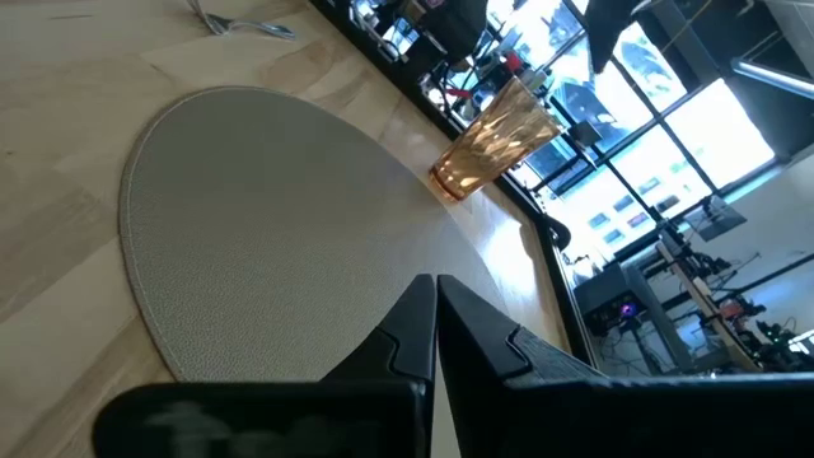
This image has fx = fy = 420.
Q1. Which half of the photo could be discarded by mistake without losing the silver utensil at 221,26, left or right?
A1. Right.

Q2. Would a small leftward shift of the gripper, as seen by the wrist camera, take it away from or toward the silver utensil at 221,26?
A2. Toward.

